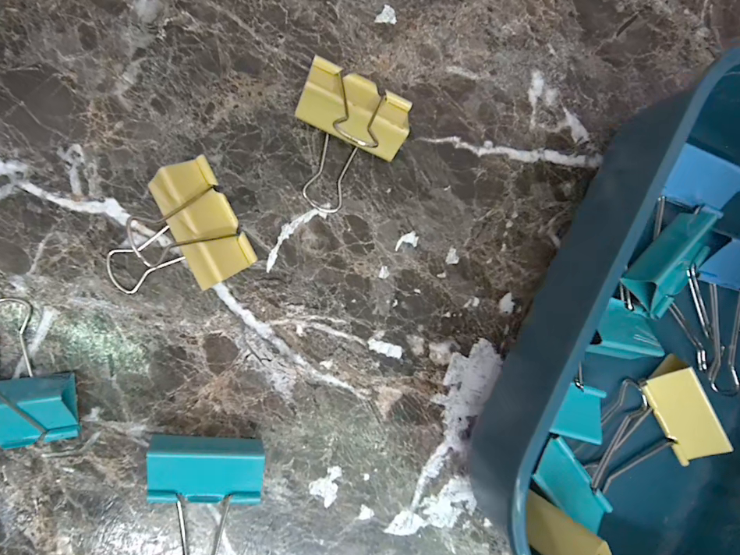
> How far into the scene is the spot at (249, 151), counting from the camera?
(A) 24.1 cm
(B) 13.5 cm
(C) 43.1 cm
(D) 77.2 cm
(A)
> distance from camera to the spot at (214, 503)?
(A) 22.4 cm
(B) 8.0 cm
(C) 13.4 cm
(A)
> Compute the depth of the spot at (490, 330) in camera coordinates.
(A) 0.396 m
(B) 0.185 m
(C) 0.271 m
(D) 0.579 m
(C)
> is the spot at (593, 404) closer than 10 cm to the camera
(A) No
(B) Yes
(A)
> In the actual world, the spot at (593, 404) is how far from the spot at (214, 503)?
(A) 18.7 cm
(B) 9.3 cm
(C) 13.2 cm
(A)
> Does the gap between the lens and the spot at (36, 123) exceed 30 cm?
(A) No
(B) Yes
(A)
